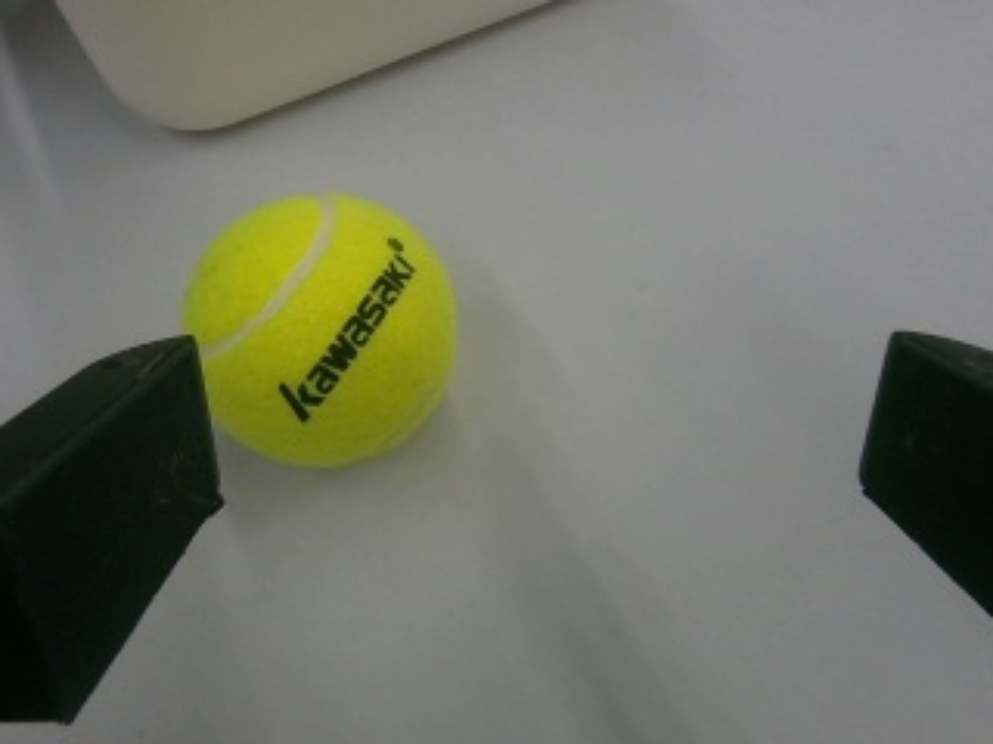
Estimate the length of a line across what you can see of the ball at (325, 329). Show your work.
Physical size ~ 6.2 cm
Endpoints: (280, 199), (370, 457)
Apparent size = sqrt((370 - 280)**2 + (457 - 199)**2) = 273 px
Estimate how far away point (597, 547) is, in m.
0.177
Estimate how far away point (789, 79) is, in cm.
26.8
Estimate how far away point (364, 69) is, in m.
0.253
